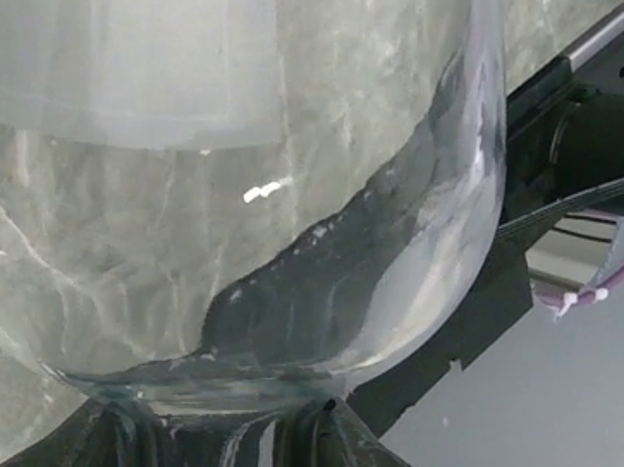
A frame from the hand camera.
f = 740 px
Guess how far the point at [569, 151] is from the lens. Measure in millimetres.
The camera is separated from the point at [569, 151] by 404 mm.

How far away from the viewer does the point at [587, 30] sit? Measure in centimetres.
The estimated depth of the point at [587, 30] from the camera is 43.6 cm.

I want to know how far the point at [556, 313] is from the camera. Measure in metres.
Measured from the camera, the point at [556, 313] is 0.476 m away.

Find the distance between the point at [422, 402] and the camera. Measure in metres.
The z-distance from the camera to the point at [422, 402] is 0.411 m.

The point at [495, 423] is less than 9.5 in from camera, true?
No.

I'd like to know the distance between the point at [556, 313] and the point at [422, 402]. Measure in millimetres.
The distance separating the point at [556, 313] and the point at [422, 402] is roughly 121 mm.

